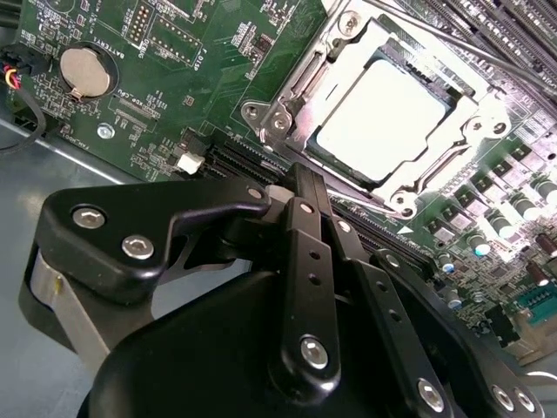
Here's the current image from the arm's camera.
The range from the camera to the spot at <278, 48> is 137 millimeters.
The range from the camera to the spot at <476, 50> is 132 millimeters.
The range from the camera to the socket at <452, 104> is 141 millimeters.
The range from the camera to the spot at <467, 392> is 80 millimeters.
